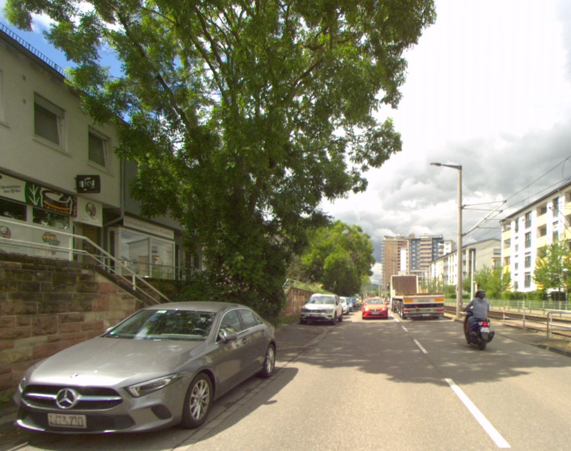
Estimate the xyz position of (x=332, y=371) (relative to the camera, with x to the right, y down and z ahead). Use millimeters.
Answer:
(1017, 3185, 7797)

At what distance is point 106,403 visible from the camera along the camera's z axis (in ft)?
12.3

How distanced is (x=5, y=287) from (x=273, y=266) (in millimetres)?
8157

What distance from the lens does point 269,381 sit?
22.7 feet

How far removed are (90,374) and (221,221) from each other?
27.3 feet

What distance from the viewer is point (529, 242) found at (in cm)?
4523

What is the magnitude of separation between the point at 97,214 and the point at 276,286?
667 cm

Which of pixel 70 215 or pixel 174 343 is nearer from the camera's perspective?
pixel 174 343

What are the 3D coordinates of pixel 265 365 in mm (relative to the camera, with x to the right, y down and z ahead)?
(-367, 2544, 6741)

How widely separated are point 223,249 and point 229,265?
0.56 metres

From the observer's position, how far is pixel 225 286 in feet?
41.7

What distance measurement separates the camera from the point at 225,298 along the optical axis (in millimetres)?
12503

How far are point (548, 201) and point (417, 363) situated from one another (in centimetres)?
4545

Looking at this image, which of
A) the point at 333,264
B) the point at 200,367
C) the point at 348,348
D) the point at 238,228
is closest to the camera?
the point at 200,367

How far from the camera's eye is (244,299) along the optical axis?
12414 mm

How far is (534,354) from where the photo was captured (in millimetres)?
7763

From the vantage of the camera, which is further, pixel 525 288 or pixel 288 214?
pixel 525 288

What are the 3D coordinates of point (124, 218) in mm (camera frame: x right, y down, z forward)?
(-5961, -87, 16622)

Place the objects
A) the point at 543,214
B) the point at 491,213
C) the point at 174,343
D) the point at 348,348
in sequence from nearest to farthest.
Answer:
the point at 174,343 → the point at 348,348 → the point at 491,213 → the point at 543,214

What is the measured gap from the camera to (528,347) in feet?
28.9

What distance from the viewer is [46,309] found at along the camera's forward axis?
6205 millimetres

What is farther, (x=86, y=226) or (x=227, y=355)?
(x=86, y=226)

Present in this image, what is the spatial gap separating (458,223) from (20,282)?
69.7ft
